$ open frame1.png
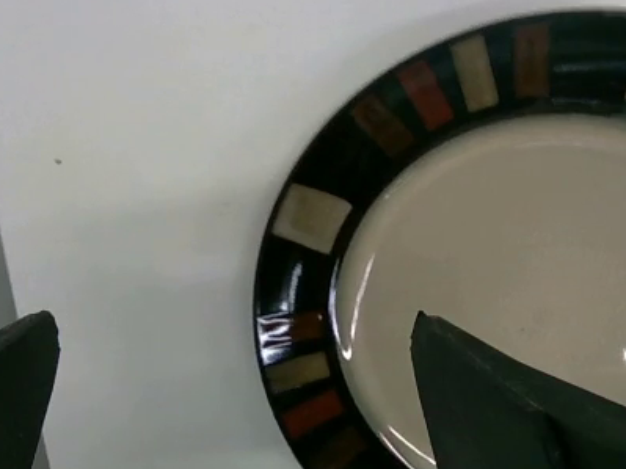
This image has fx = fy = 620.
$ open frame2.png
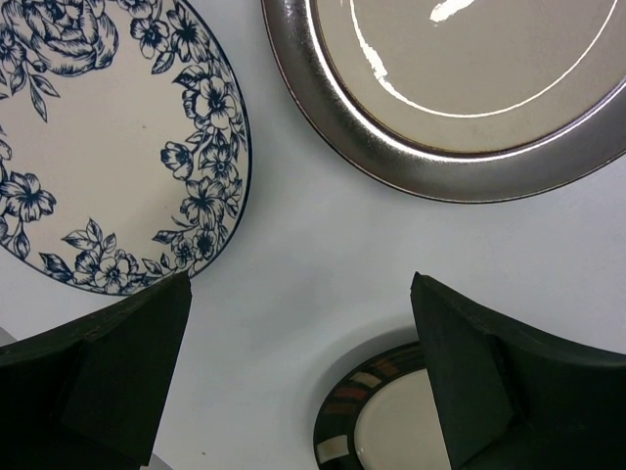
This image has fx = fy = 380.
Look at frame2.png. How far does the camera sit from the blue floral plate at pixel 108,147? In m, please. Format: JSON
{"value_m": 0.248}
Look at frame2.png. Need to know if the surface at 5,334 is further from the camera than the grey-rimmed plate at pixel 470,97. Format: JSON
{"value": true}
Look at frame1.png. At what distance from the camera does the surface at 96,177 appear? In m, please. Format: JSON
{"value_m": 0.285}
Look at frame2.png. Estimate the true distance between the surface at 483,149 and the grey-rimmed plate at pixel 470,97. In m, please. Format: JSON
{"value_m": 0.031}
